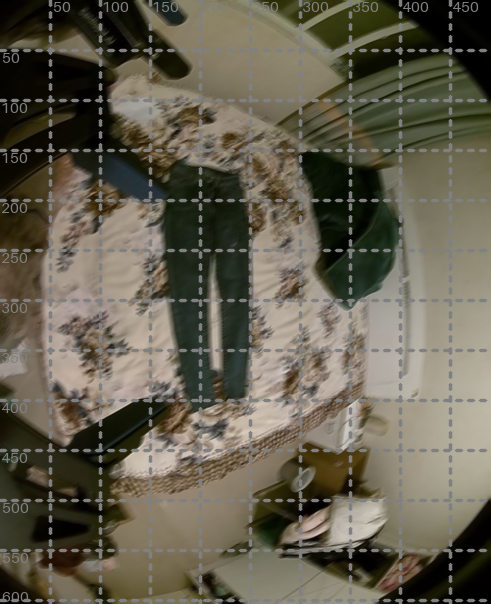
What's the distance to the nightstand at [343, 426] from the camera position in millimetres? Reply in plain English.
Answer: The z-distance from the camera to the nightstand at [343, 426] is 1380 mm.
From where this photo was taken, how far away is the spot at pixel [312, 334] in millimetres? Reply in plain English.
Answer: In this image, the depth of the spot at pixel [312, 334] is roughly 1081 mm.
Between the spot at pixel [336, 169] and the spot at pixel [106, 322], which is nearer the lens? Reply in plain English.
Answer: Of the two, the spot at pixel [106, 322] and the spot at pixel [336, 169], the one nearest the camera is the spot at pixel [106, 322].
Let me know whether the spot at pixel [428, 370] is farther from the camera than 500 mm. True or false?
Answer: True.
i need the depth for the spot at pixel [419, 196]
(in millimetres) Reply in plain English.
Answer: The depth at the spot at pixel [419, 196] is 1134 mm.
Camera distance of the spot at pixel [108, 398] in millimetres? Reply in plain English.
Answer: The range from the camera to the spot at pixel [108, 398] is 576 mm.
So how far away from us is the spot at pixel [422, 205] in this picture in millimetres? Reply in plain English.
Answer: The photo places the spot at pixel [422, 205] at a depth of 1134 mm.
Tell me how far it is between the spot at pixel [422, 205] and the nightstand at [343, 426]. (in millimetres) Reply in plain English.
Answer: The 3D distance between the spot at pixel [422, 205] and the nightstand at [343, 426] comes to 1697 mm.
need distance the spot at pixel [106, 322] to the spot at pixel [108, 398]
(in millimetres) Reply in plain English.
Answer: The estimated distance from the spot at pixel [108, 398] to the spot at pixel [106, 322] is 230 mm.
